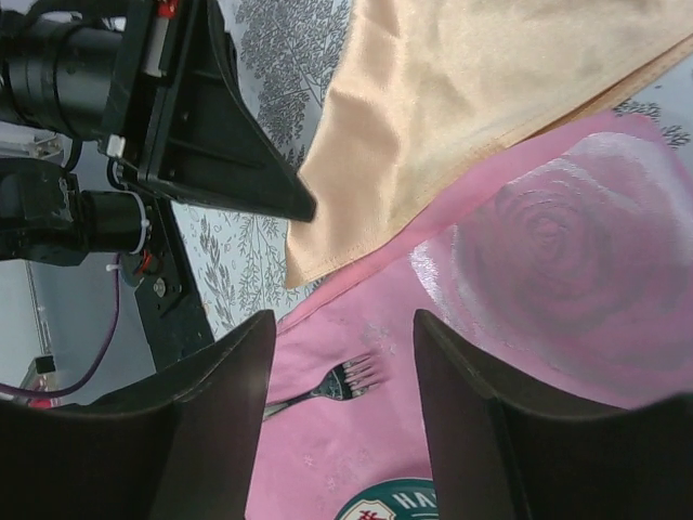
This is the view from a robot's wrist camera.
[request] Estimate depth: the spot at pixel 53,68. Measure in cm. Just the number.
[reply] 20.0
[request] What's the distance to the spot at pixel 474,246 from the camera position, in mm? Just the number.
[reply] 198
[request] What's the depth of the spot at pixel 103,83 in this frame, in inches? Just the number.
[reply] 8.0
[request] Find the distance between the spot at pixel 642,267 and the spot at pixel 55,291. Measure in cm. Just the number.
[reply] 81.9
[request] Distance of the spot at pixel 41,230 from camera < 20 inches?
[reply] yes
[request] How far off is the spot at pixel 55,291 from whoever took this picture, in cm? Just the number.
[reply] 70.9
